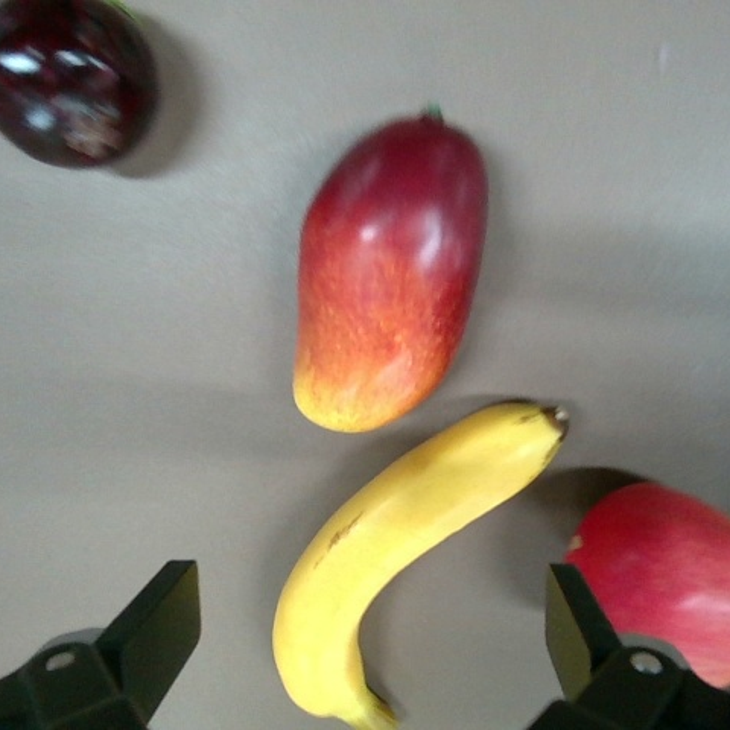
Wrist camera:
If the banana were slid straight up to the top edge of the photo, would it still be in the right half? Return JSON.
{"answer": "yes"}

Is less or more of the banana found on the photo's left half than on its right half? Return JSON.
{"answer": "less"}

